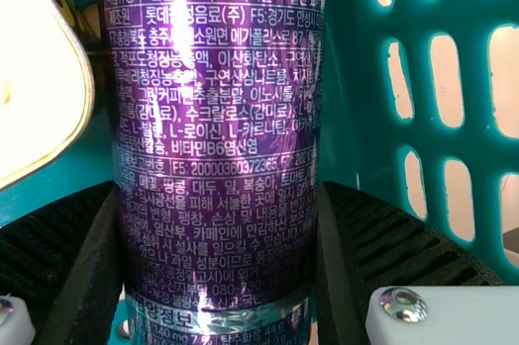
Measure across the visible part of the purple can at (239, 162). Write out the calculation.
Physical size ~ 5.3 cm
Edges: (115, 162), (317, 162)
Size in the image = 317 - 115 = 202 px
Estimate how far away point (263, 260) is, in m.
0.10
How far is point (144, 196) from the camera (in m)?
0.09
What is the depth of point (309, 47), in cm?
9.3
